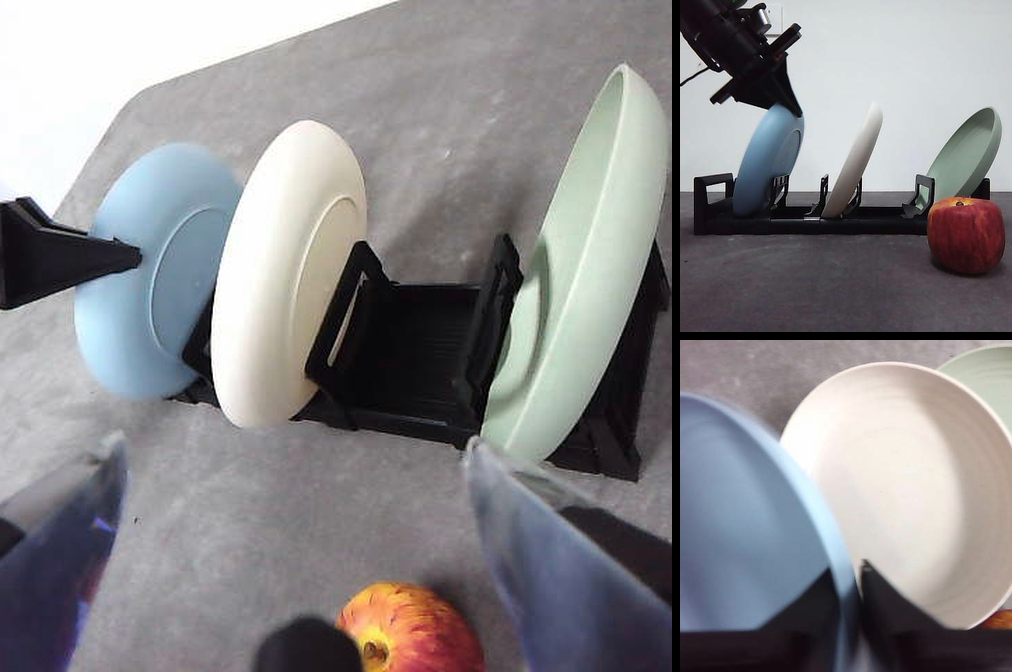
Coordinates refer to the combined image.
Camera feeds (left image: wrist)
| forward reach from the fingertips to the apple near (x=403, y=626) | 10.7 centimeters. |
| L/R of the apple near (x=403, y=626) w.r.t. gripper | Right. |
